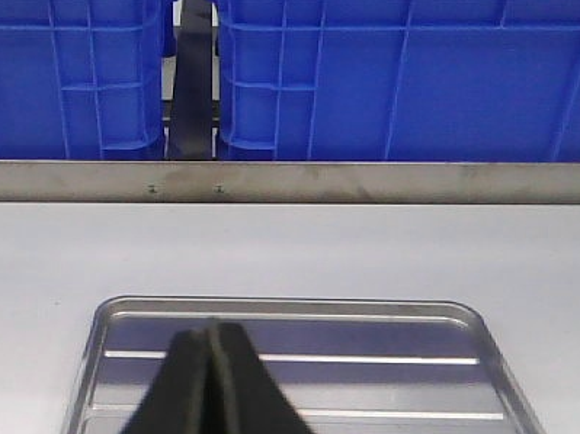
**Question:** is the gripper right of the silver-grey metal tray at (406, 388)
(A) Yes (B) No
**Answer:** B

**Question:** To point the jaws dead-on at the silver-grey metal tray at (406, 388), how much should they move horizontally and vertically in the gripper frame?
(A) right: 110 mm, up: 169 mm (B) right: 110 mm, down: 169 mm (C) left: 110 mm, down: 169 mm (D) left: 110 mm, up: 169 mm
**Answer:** B

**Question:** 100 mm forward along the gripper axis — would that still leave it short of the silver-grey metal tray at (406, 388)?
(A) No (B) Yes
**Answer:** B

